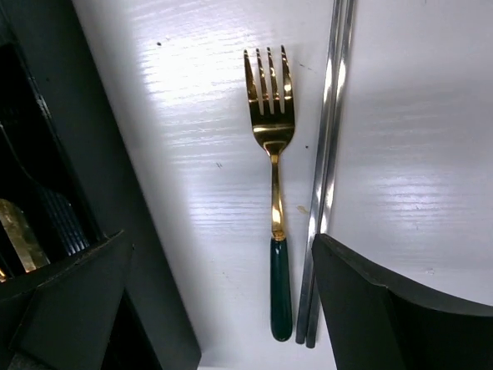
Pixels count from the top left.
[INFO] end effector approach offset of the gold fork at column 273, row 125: 2.5 inches
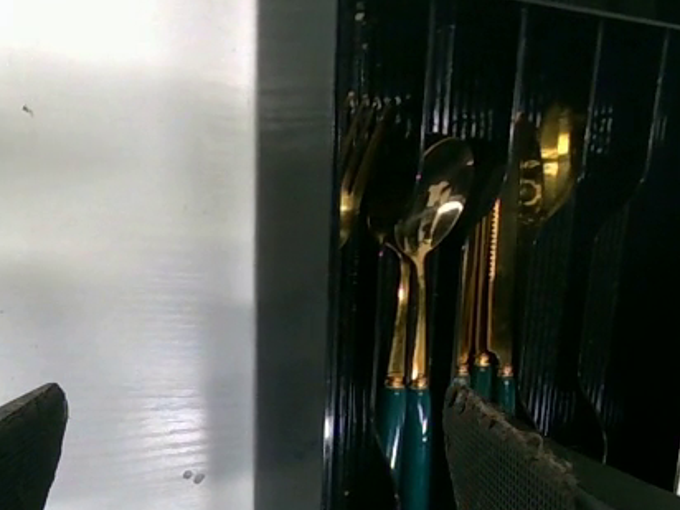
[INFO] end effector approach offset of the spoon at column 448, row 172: 4.3 inches
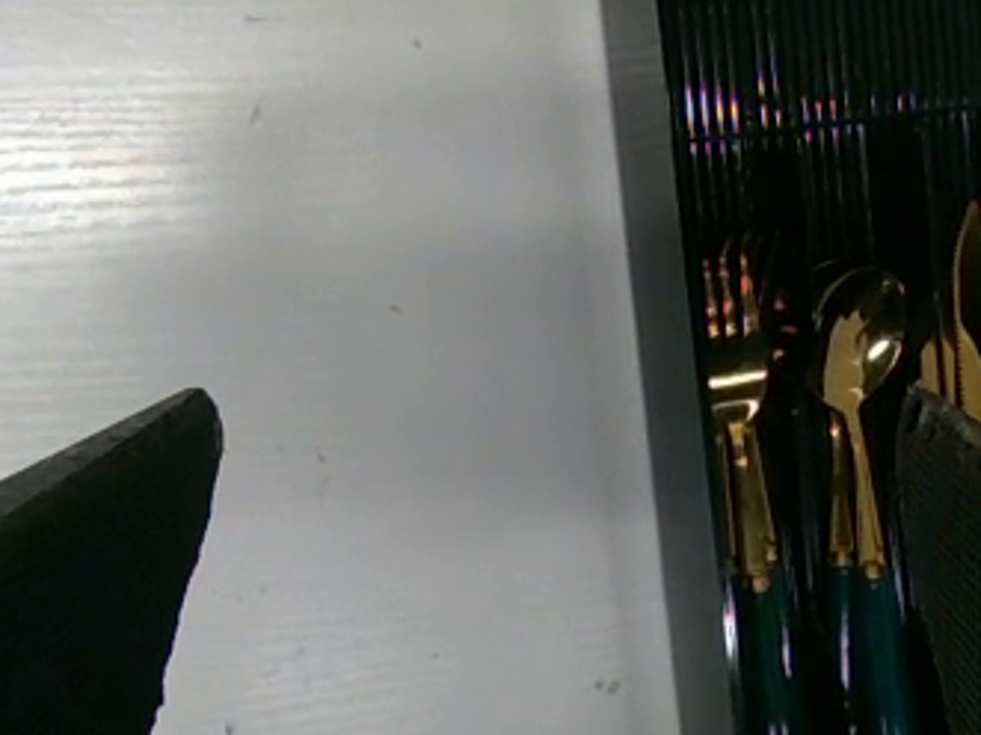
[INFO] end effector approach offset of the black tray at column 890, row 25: 8.9 inches
